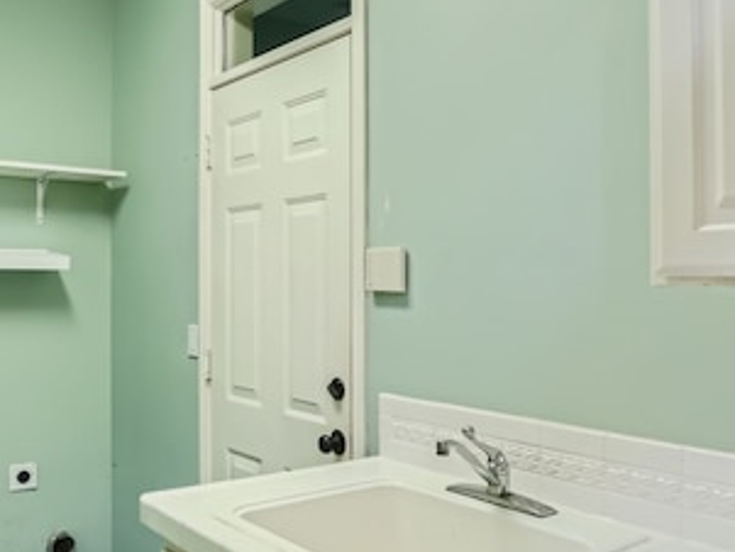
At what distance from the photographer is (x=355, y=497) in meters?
1.71

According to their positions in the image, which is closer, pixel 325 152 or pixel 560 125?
pixel 560 125

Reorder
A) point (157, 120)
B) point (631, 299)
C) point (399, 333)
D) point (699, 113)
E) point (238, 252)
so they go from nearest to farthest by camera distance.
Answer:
1. point (699, 113)
2. point (631, 299)
3. point (399, 333)
4. point (238, 252)
5. point (157, 120)

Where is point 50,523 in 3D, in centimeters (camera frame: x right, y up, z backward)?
(-139, -108, -332)

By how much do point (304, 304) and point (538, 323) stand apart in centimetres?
87

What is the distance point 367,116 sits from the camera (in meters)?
2.12

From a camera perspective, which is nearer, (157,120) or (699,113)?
(699,113)

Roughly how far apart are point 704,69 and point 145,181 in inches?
101

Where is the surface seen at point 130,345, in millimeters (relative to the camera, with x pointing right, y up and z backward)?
(-1026, -302, -3331)

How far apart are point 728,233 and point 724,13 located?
29 cm

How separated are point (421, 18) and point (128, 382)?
2.12 m

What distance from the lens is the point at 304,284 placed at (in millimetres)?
2349

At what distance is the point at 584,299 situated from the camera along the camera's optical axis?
5.21ft

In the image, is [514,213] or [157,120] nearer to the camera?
[514,213]

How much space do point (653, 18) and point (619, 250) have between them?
0.51m

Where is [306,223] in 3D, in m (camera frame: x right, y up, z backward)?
(-0.19, 0.16, -2.34)

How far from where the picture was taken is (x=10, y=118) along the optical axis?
10.8ft

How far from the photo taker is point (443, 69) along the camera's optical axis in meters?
1.90

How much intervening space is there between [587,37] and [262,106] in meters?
1.21

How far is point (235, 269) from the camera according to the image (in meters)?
2.66

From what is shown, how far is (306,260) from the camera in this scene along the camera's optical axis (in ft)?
7.67

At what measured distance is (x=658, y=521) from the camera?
1.42m

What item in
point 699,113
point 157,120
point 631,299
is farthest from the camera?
point 157,120
